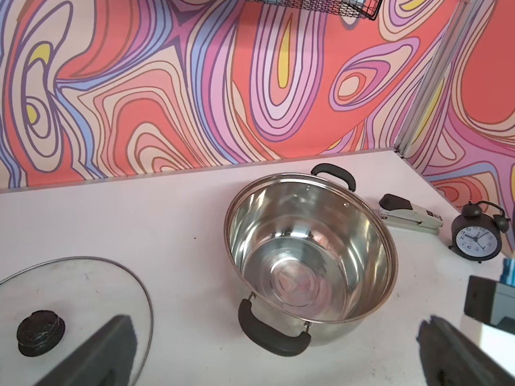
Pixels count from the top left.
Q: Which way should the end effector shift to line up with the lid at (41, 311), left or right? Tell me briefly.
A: I'd say left.
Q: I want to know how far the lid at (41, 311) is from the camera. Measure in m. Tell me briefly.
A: Looks like 0.364 m.
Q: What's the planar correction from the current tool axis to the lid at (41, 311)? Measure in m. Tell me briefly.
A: Move the gripper 0.290 m left and 0.226 m down.
